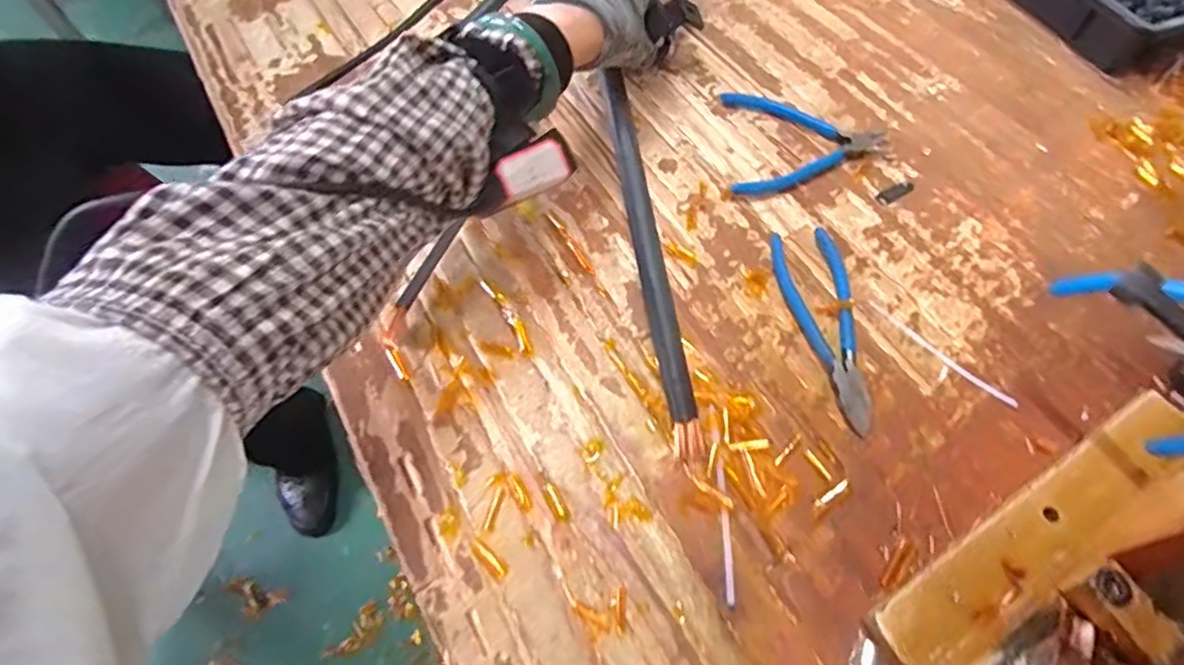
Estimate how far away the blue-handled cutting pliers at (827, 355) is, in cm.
42.7
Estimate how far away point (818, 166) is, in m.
0.52
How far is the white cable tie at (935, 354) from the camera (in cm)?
41.8
